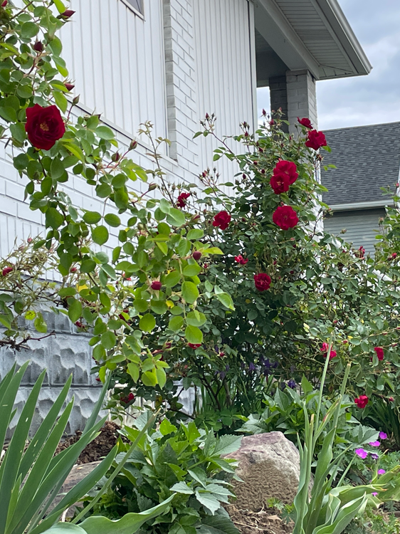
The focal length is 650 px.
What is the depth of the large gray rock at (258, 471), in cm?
246.5
